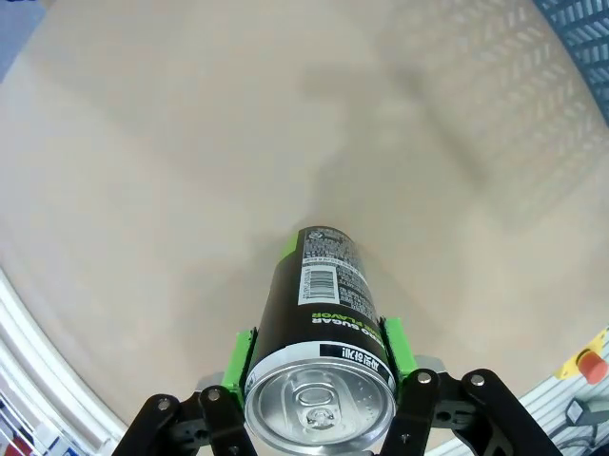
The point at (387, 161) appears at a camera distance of 23.0 cm.
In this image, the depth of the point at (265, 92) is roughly 22.1 cm.
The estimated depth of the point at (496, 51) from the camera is 19.9 cm.
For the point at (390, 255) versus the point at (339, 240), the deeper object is the point at (390, 255).
